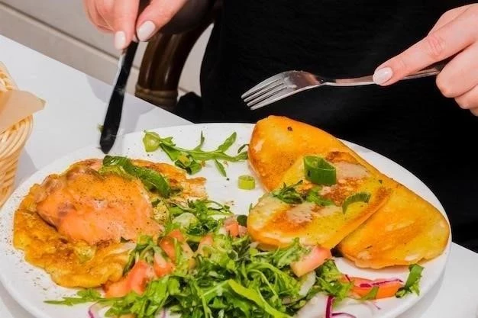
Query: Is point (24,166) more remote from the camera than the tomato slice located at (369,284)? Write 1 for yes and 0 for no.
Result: 1
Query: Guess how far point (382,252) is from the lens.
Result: That's 80.1 centimeters.
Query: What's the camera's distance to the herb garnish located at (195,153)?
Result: I'd estimate 91.9 centimeters.
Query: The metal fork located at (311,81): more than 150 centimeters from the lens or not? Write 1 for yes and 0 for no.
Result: 0
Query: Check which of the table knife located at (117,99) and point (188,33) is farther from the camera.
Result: Point (188,33) sits farther back.
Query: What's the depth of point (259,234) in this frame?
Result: That's 80.1 centimeters.
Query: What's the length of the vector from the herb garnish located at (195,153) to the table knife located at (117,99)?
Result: That's roughly 7.4 centimeters.
